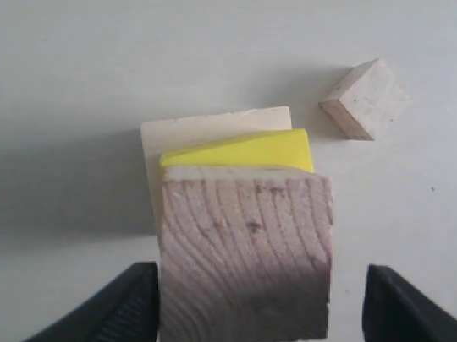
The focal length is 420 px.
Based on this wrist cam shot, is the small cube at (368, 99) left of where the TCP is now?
No

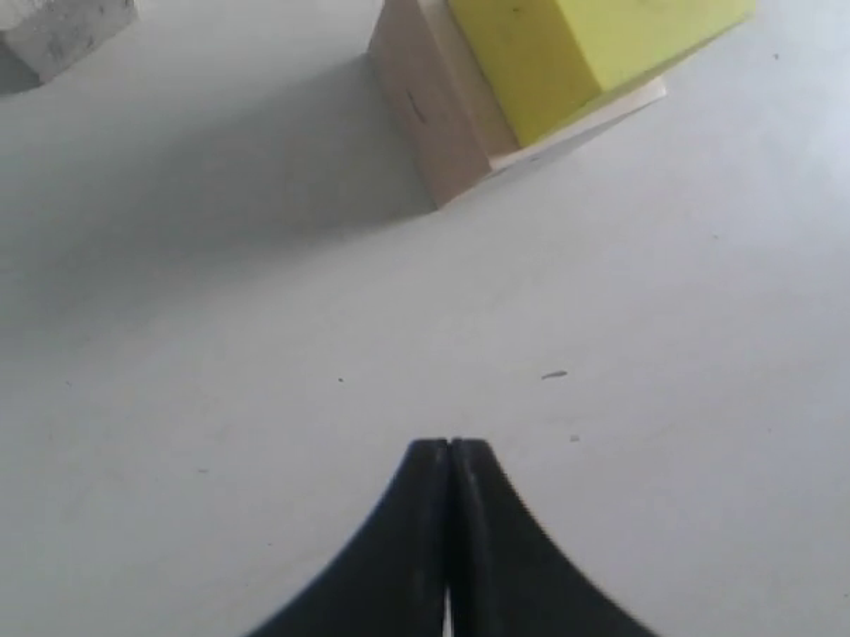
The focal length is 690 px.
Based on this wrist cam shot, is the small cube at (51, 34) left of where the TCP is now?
Yes

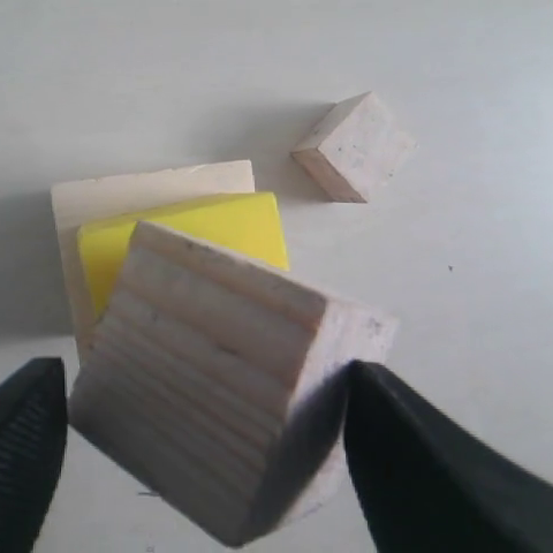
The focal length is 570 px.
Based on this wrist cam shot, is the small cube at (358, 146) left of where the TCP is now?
No

